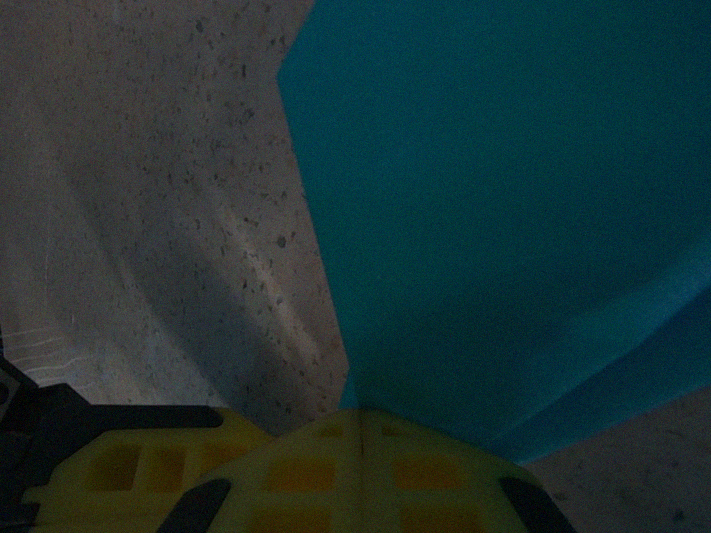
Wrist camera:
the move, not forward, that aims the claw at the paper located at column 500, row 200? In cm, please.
right 2.1 cm and up 5.2 cm
